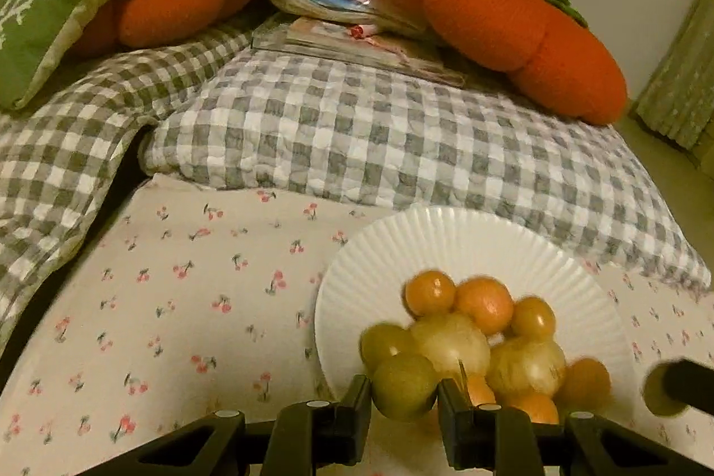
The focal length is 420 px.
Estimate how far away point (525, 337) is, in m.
0.25
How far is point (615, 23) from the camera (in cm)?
166.1
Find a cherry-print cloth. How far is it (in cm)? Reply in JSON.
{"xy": [186, 313], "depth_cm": 25.1}
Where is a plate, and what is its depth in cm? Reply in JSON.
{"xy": [360, 293], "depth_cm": 25.3}
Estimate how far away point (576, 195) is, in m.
0.36
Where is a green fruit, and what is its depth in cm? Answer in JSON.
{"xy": [404, 381], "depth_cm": 14.5}
